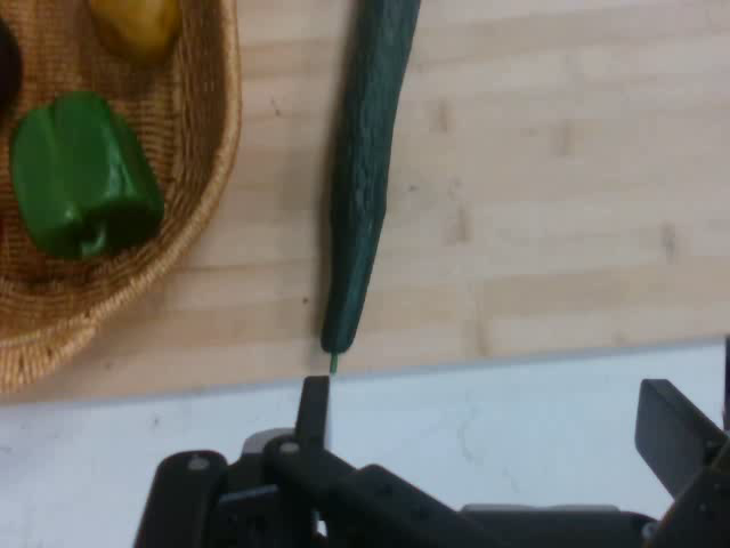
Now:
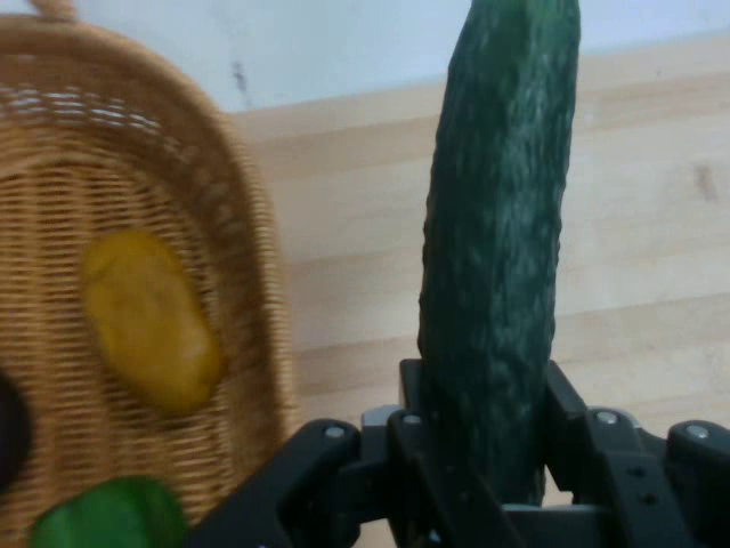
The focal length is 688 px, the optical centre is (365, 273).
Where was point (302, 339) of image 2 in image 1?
[245, 35]
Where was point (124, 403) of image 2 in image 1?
[96, 75]
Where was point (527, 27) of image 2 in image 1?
out of view
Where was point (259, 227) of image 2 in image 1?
out of view
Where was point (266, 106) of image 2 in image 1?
out of view
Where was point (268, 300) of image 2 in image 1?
out of view
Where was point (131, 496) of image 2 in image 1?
[100, 97]
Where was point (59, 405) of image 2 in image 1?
[42, 74]
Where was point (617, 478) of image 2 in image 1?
on the gripper
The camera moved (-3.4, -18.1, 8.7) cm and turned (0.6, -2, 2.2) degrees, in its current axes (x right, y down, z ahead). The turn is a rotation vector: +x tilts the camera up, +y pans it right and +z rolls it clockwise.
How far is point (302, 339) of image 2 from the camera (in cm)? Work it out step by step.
Same point in image 1: (245, 35)
Lens distortion: small
With the camera's turn undone = (245, 35) rotated by (-0.6, 2, -2.2) degrees = (261, 49)
Parallax in y = 49 − 339 = -290 px
Pixels from centre = 49 − 273 = -224 px
Depth = (focal length × move down − pixels from centre × move ahead) / parallax = (688 × (-18.1) − (-224) × 8.7) / (-290) = (-12452.8 − (-1948.8)) / (-290) = -10504 / (-290) = 36.2 cm
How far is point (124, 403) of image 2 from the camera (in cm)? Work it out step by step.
Same point in image 1: (96, 75)
Lens distortion: small
With the camera's turn undone = (96, 75) rotated by (-0.6, 2, -2.2) degrees = (117, 95)
Parallax in y = 95 − 403 = -308 px
Pixels from centre = 95 − 273 = -178 px
Depth = (focal length × move down − pixels from centre × move ahead) / parallax = (688 × (-18.1) − (-178) × 8.7) / (-308) = (-12452.8 − (-1548.6)) / (-308) = -10904.2 / (-308) = 35.4 cm
